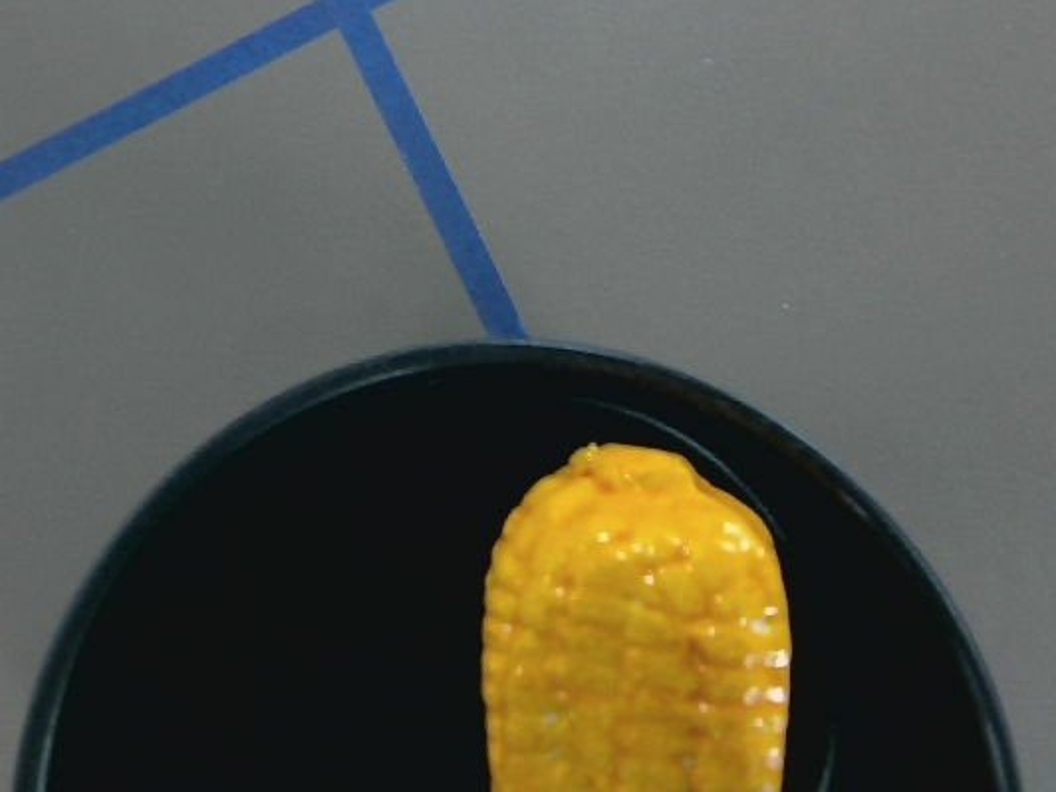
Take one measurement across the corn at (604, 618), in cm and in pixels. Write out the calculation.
Physical span ≈ 5.4 cm
Endpoints: (483, 618), (789, 618)
Apparent span = 789 − 483 = 306 px
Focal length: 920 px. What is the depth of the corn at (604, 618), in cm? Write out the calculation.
Distance = focal length × physical span ÷ apparent span = 920 × 5.4 ÷ 306 = 16.2 cm
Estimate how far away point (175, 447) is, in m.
0.251
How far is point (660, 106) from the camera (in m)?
0.249
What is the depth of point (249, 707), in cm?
22.2
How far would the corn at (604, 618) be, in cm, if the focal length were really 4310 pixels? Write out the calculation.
Distance = focal length × physical span ÷ apparent span = 4310 × 5.4 ÷ 306 = 76.1 cm
